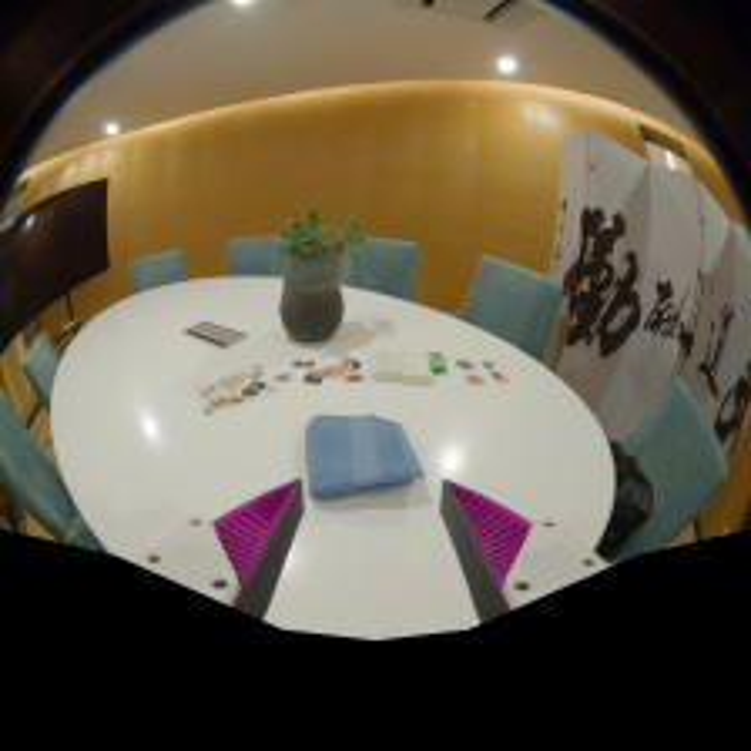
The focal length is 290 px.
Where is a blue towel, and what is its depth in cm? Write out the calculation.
Location: (347, 454)
Endpoints: (306, 457), (414, 457)
Apparent size = 414 - 306 = 108 px
True size ≈ 18.1 cm
Depth = focal length · true size / apparent size = 290 · 18.1 / 108 = 48.6 cm
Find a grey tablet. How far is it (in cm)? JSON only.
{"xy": [216, 333], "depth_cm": 93.7}
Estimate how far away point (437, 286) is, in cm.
282.9
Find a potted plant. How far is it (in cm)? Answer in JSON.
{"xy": [310, 310], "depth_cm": 82.0}
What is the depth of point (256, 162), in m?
2.453
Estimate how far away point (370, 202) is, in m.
2.651
